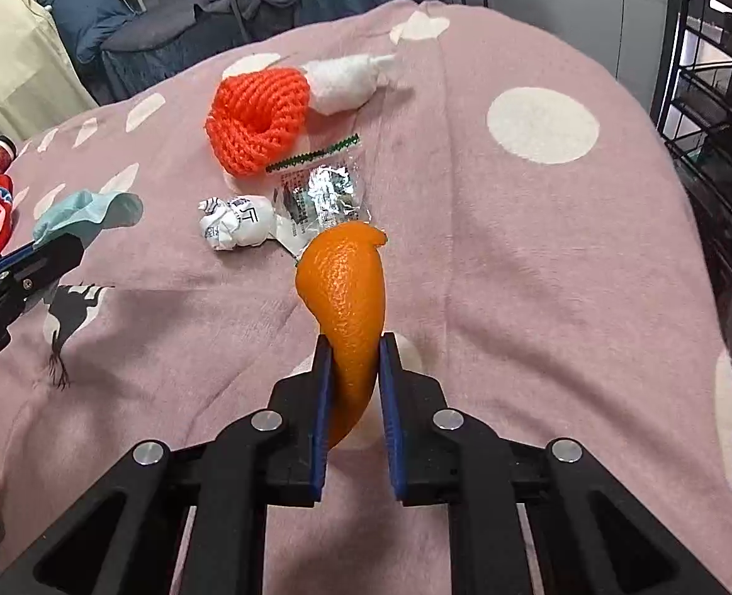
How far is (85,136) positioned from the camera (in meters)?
0.486

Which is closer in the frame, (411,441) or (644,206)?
(411,441)

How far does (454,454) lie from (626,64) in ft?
4.223

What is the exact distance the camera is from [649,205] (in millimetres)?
152

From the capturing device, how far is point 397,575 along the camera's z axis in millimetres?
98

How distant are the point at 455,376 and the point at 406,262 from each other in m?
0.076

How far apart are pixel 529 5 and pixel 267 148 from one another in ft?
3.860

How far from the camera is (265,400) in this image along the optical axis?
0.537 ft

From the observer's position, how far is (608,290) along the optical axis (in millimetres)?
135

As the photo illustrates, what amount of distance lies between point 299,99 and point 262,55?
217mm

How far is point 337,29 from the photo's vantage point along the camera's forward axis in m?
0.329

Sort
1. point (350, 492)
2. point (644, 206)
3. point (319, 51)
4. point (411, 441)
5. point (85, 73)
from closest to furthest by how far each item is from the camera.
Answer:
point (411, 441) < point (350, 492) < point (644, 206) < point (319, 51) < point (85, 73)

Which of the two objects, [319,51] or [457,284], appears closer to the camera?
[457,284]

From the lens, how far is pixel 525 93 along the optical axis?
20.6 centimetres

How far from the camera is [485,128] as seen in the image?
202 mm

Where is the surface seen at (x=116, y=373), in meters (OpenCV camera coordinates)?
(-0.132, 0.044, 0.173)

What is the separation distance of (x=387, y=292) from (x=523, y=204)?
0.270 feet

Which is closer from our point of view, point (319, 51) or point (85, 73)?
point (319, 51)

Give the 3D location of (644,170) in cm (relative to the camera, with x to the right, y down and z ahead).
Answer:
(15.3, -6.3, 16.3)

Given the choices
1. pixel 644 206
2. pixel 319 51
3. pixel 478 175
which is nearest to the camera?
pixel 644 206

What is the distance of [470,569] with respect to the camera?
1.87 inches

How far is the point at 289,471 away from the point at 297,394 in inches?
0.97

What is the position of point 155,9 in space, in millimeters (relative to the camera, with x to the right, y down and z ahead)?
(-1151, -1527, 1430)
